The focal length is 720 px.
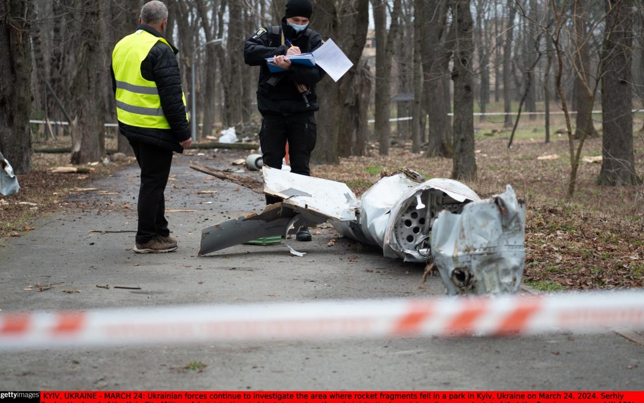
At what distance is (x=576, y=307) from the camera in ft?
12.9

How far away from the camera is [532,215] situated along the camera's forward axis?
348 inches

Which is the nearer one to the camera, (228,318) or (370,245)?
(228,318)

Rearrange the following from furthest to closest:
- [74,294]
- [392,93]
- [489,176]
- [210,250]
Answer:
[392,93], [489,176], [210,250], [74,294]

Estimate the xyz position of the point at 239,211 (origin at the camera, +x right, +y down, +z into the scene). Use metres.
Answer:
(-1.12, 0.13, 9.77)

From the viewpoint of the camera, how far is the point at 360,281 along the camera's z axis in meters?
5.48

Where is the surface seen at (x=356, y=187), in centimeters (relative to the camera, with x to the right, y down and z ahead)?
(57, -24, 1198)

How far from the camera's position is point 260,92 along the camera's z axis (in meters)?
7.24

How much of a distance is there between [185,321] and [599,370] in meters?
2.20

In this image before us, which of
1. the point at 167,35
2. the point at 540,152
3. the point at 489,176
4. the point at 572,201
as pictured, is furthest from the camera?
the point at 167,35

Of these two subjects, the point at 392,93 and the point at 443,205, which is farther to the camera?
the point at 392,93

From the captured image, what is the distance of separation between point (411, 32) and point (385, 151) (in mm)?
13894

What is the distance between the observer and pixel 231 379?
3357mm

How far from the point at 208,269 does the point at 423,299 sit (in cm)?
197

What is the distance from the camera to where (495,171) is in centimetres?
1931

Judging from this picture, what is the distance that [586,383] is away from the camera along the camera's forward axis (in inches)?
130

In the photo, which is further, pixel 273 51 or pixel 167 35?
pixel 167 35

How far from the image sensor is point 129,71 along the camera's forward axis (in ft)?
20.7

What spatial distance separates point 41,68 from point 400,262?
29405mm

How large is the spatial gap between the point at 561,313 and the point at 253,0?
26898 mm

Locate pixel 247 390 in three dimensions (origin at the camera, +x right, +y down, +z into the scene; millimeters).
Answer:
(-332, 845, 3215)

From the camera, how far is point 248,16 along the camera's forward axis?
118 ft

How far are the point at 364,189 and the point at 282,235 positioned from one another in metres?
4.91
